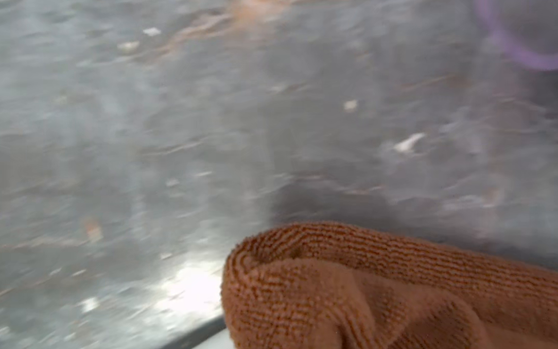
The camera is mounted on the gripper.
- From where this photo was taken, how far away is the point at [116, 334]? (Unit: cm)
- 11.8 centimetres.
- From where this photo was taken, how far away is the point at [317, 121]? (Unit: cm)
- 10.2 centimetres.
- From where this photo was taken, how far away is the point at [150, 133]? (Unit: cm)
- 10.7 centimetres.
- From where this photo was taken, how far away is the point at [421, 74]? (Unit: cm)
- 9.8 centimetres.
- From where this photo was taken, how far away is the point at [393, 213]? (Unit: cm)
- 10.4 centimetres.
